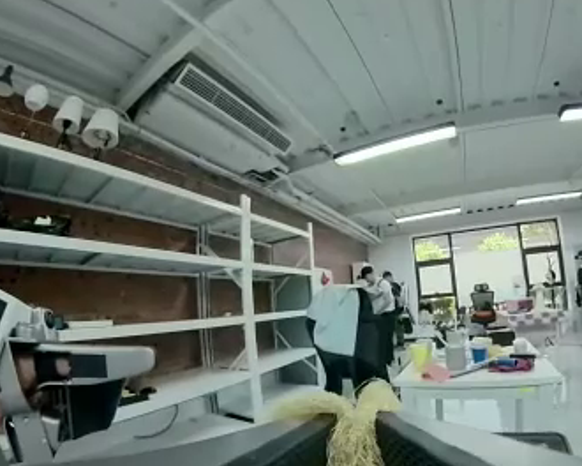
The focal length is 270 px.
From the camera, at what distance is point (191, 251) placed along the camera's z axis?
2516mm

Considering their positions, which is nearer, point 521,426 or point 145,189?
point 521,426

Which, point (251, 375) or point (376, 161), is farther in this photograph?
point (376, 161)

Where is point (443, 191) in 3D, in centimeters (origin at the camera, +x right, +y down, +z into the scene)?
(247.1, -76.9, 395.6)

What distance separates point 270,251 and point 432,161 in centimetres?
250.4

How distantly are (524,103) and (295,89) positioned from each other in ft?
7.273

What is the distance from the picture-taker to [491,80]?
6.082 feet

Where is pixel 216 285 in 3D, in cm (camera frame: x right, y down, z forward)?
(-73.4, 48.5, 258.5)

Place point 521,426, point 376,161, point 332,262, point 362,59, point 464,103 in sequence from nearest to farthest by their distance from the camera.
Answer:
1. point 521,426
2. point 362,59
3. point 464,103
4. point 376,161
5. point 332,262

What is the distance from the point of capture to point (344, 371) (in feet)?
4.430

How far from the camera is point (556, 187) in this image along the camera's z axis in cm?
308.4

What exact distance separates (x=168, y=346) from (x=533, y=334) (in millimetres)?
3452

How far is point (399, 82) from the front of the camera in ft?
6.989

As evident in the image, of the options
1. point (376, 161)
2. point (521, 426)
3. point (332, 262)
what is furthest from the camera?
point (332, 262)

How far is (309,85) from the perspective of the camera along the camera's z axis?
2280mm

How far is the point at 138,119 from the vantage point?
2125 mm

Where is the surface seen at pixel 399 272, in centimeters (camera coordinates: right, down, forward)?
(225.7, 80.2, 521.1)

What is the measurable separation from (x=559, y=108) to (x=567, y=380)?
273.1 centimetres

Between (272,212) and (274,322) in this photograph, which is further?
(272,212)

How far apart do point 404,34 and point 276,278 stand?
8.837 ft

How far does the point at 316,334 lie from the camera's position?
1.311m

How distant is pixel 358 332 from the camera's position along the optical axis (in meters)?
1.294

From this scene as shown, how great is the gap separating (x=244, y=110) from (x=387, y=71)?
1221mm
